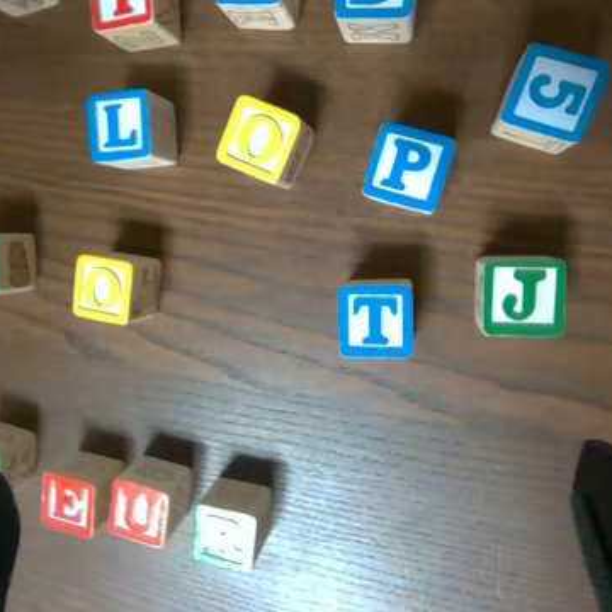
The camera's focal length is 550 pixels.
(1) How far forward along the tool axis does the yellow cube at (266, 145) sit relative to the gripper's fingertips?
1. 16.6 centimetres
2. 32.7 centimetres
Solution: 1
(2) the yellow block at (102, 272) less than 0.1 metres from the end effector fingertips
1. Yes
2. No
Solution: 2
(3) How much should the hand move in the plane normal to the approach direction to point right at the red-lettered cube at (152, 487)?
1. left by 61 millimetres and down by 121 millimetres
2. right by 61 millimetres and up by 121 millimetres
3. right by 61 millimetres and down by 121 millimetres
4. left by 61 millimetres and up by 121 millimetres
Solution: 1
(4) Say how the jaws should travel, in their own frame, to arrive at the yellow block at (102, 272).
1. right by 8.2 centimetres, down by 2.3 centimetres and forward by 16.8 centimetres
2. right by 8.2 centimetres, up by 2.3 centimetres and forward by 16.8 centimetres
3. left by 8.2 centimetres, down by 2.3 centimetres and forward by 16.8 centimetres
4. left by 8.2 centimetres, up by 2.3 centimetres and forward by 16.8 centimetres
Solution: 3
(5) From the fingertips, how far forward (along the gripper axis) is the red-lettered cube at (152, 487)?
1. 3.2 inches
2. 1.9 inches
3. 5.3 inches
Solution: 3
